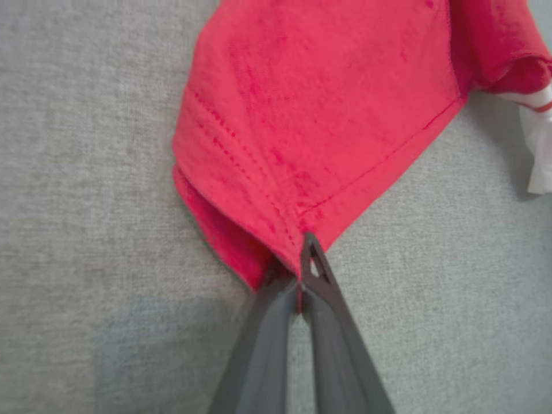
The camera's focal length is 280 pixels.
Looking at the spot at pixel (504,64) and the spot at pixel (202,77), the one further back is the spot at pixel (504,64).
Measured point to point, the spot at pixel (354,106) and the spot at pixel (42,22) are 118 mm apart.
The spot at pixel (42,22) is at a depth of 97 mm.
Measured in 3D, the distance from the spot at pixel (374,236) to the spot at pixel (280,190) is 49 mm.
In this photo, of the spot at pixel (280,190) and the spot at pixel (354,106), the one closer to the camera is the spot at pixel (280,190).
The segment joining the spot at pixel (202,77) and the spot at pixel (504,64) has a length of 154 mm.
